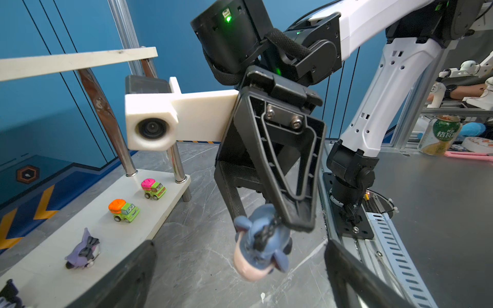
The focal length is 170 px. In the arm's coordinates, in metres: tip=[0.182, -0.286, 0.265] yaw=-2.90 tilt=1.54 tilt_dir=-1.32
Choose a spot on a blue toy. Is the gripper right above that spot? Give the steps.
Blue toy: at (264, 242)
Spot straight below the gripper: (241, 248)
Gap right in the image: about 0.012 m
Gap up in the image: about -0.010 m (as if seen from straight overhead; perspective puts the point's pixel above the landing spot)
Image right, in the arm's axes = (cos(yaw), sin(yaw)) = (cos(-2.90), sin(-2.90)) = (-0.971, -0.239)
Image up, in the arm's axes = (-sin(yaw), cos(yaw)) = (0.239, -0.971)
Move = gap right * image right + gap up * image up = 0.012 * (-0.971, -0.239) + (-0.010) * (0.239, -0.971) = (-0.014, 0.007) m
Goal = tip + move = (0.182, -0.286) + (-0.014, 0.007) = (0.168, -0.279) m
Distance to move = sqrt((-0.014)^2 + 0.007^2) = 0.016 m
Lined up (within 0.02 m)? 0.016 < 0.02, so yes
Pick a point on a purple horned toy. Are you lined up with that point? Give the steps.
Purple horned toy: at (86, 251)
Spot straight below the gripper: (241, 248)
Gap right in the image: about -0.255 m
Gap up in the image: about 0.104 m
Image right, in the arm's axes = (cos(yaw), sin(yaw)) = (cos(-2.90), sin(-2.90)) = (-0.971, -0.239)
Image up, in the arm's axes = (-sin(yaw), cos(yaw)) = (0.239, -0.971)
Move = gap right * image right + gap up * image up = -0.255 * (-0.971, -0.239) + 0.104 * (0.239, -0.971) = (0.272, -0.040) m
Goal = tip + move = (0.182, -0.286) + (0.272, -0.040) = (0.454, -0.326) m
Distance to move = sqrt(0.272^2 + (-0.040)^2) = 0.275 m
Lined up (within 0.02 m)? 0.275 >= 0.02, so no
